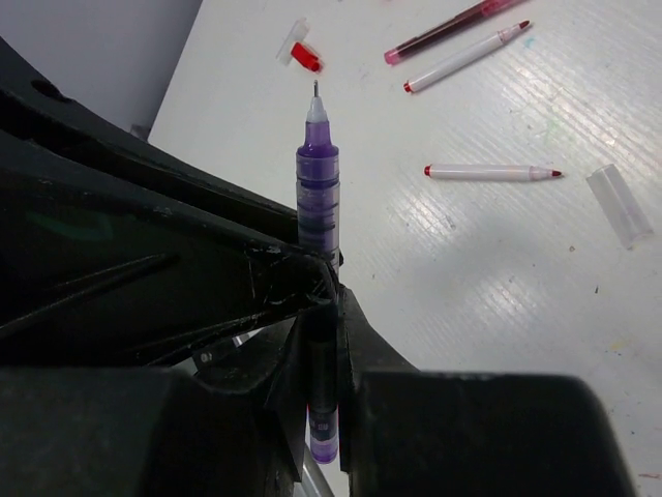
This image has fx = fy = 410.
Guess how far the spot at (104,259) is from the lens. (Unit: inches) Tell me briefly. The spot at (104,259) appears at a camera distance of 3.2 in.
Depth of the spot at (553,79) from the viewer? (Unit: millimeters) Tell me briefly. Looking through the camera, the spot at (553,79) is about 240 mm away.
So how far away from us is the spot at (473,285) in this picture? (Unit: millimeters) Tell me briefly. The camera is separated from the spot at (473,285) by 272 mm.
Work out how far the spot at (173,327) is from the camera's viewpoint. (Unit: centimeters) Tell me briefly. Measured from the camera, the spot at (173,327) is 9.2 cm away.
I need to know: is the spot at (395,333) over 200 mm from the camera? Yes.
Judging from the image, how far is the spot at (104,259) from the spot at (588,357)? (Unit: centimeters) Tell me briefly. The spot at (588,357) lies at a distance from the spot at (104,259) of about 24.6 cm.
